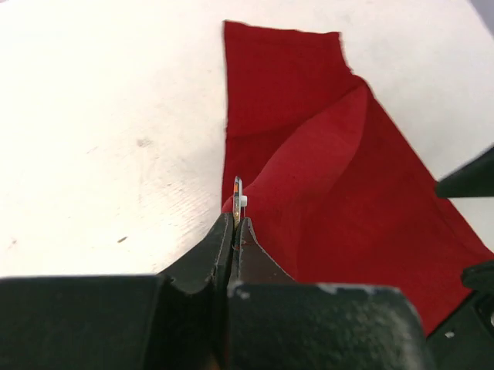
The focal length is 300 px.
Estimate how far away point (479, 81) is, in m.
0.53
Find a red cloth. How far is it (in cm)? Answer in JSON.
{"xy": [345, 210], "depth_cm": 44.0}
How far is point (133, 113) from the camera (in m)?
0.41
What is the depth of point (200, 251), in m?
0.10
